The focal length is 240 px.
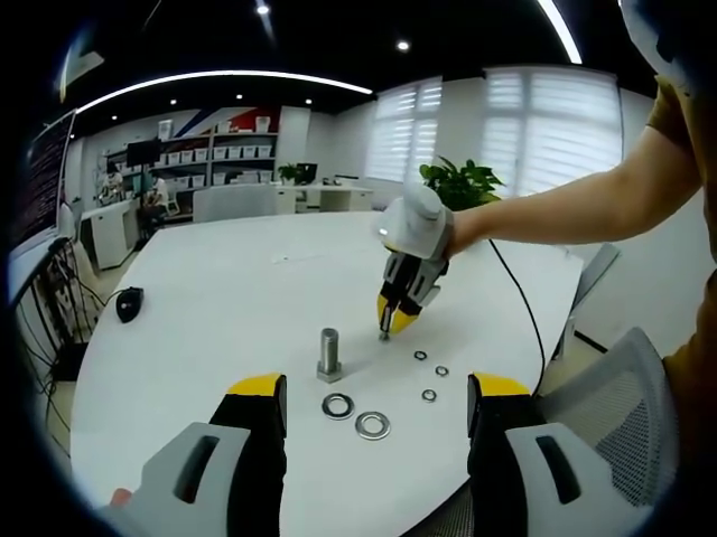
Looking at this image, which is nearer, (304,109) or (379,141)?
(379,141)

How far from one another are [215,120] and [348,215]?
14.235 feet

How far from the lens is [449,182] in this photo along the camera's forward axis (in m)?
0.87

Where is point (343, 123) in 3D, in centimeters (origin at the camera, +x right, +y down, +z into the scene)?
(-57.3, -339.8, 456.9)

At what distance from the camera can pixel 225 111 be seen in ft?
10.51

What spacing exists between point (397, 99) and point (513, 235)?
413.8 centimetres

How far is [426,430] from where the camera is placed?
0.677 ft

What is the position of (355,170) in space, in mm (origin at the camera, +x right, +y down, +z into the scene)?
(-257, -2036, 4363)

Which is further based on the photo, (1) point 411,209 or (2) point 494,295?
(2) point 494,295

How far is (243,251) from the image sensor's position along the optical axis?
613mm

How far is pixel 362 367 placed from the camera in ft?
0.95

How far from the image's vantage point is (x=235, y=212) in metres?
0.98

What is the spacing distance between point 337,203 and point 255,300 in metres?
2.85

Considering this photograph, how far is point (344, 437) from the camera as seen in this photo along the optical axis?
0.19 m

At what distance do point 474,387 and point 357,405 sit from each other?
0.598 feet

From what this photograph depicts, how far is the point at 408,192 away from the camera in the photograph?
0.22 m

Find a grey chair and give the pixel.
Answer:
[627,404]

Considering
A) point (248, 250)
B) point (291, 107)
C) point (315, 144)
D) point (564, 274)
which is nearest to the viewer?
point (248, 250)
